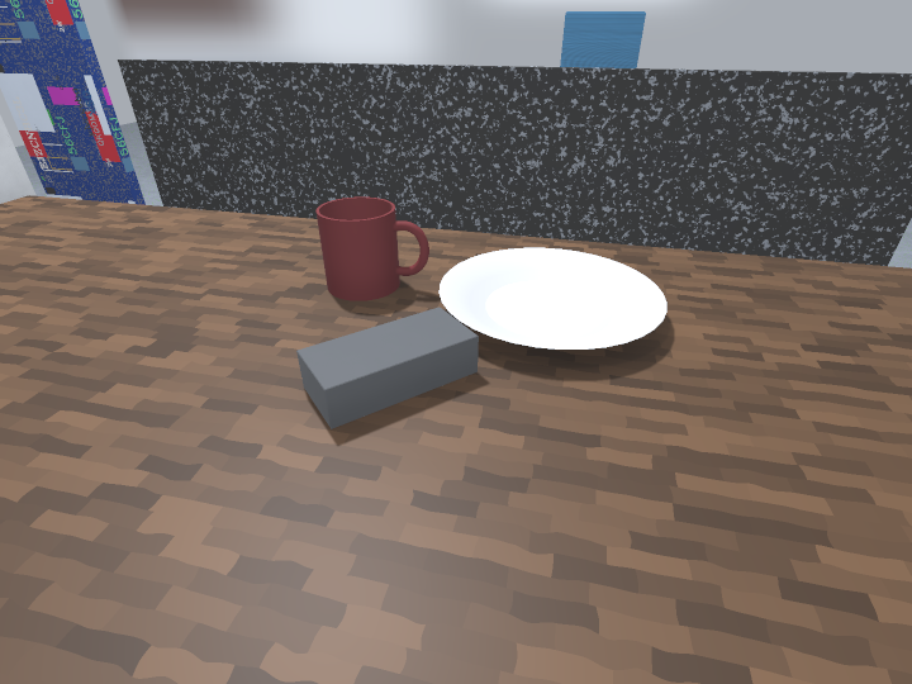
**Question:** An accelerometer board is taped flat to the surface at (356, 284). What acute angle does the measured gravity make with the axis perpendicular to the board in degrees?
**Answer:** 90

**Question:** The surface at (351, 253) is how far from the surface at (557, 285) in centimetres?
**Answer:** 22.5

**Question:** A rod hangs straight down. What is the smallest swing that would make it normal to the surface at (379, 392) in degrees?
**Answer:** 90

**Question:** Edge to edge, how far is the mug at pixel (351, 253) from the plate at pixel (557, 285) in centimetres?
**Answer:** 2.4

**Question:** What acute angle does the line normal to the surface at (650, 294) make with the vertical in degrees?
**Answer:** 27

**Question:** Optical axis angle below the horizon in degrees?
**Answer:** 32

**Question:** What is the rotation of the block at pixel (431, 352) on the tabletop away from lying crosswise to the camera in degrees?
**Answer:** 33

